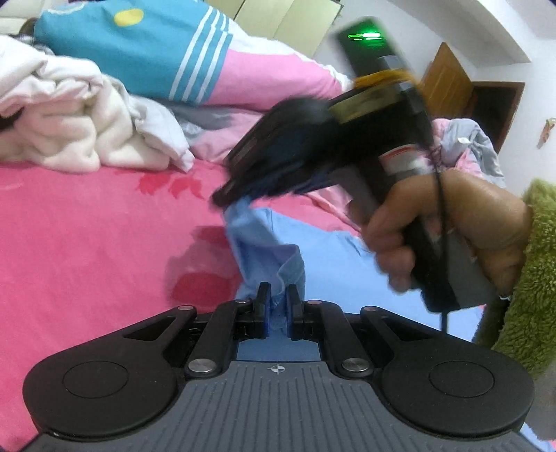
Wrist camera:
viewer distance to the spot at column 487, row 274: 0.120 m
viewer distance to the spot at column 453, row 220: 0.123 m
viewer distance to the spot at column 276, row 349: 0.177 m
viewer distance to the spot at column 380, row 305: 0.297 m
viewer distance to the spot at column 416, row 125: 0.130 m
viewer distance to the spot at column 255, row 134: 0.144 m
